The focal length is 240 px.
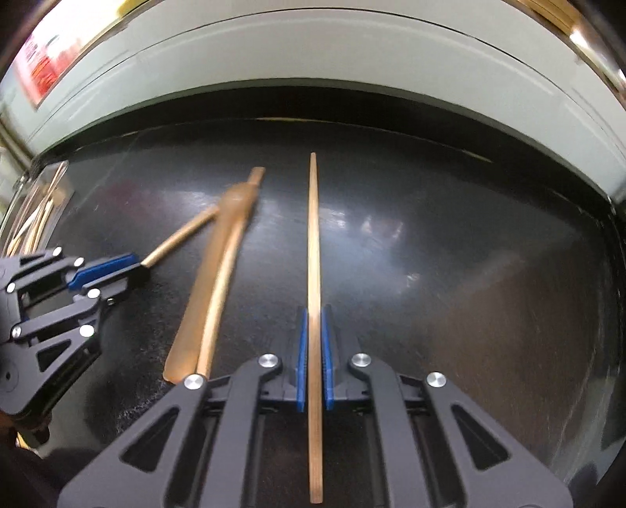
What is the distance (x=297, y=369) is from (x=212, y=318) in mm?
69

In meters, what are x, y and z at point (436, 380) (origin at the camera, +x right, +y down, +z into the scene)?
(0.041, 0.041, 0.065)

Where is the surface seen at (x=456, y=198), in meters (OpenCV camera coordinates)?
(0.109, -0.045, 0.159)

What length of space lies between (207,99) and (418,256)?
0.805 feet

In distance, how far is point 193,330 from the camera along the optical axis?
0.398ft

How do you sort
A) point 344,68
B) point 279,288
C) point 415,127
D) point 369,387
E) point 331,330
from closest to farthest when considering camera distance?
point 369,387, point 331,330, point 279,288, point 344,68, point 415,127

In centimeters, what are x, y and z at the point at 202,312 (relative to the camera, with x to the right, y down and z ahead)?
(-6.5, 3.2, 12.6)

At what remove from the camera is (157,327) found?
12.7 cm

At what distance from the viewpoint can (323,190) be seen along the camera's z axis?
164mm

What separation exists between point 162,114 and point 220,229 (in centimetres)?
20.6

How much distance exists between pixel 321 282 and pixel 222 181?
11.3cm

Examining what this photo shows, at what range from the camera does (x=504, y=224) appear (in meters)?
0.148

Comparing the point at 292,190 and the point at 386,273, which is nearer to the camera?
the point at 386,273

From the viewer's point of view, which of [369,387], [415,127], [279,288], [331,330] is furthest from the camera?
[415,127]

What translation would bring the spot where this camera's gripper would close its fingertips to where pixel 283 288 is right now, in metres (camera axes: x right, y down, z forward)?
(-0.019, -0.018, 0.007)

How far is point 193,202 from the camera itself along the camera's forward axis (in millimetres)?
167

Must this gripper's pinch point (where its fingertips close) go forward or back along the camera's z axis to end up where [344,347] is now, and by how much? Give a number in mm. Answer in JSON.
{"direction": "back", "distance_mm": 39}

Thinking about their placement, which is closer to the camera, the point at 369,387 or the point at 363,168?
the point at 369,387

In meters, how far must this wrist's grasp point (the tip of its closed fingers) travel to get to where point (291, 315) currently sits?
0.014

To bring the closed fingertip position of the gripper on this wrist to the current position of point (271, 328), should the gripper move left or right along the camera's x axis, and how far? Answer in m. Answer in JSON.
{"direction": "left", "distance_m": 0.025}

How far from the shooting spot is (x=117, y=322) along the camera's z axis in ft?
0.421

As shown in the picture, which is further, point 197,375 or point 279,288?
point 279,288

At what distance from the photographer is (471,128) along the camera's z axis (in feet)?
0.523

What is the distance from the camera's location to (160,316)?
13.0cm

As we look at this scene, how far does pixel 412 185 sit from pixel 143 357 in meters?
0.226

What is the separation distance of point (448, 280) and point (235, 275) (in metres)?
0.131

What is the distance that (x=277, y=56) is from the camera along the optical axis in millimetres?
154
